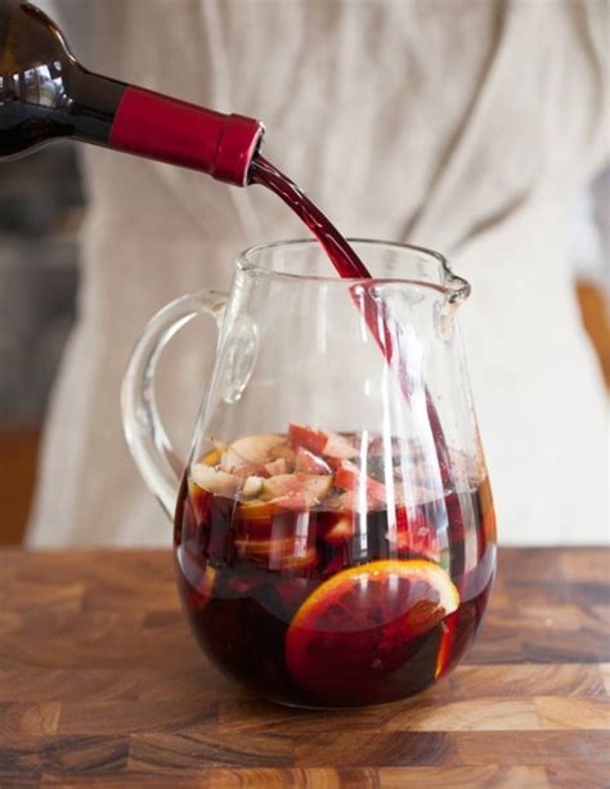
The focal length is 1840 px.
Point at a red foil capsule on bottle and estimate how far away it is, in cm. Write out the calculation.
Location: (185, 135)
Opposite edges: (116, 115), (254, 153)
Size in the image = √((254 − 116)² + (153 − 115)²) = 143 px
True size ≈ 6.2 cm
Distance from the camera = focal length × true size / size in the image = 1840 × 6.2 / 143 = 79.8 cm
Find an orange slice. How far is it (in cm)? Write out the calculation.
Location: (366, 624)
Opposite edges: (292, 675), (444, 572)
Size in the image = √((444 − 292)² + (675 − 572)²) = 184 px
True size ≈ 8.1 cm
Distance from the camera = focal length × true size / size in the image = 1840 × 8.1 / 184 = 81.0 cm
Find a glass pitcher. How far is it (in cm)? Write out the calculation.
Location: (327, 476)
Opposite edges: (308, 241), (346, 704)
Size in the image = √((346 − 308)² + (704 − 241)²) = 465 px
True size ≈ 20.9 cm
Distance from the camera = focal length × true size / size in the image = 1840 × 20.9 / 465 = 82.7 cm
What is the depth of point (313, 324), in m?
0.830
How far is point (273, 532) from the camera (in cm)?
80.9
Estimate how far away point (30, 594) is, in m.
0.991
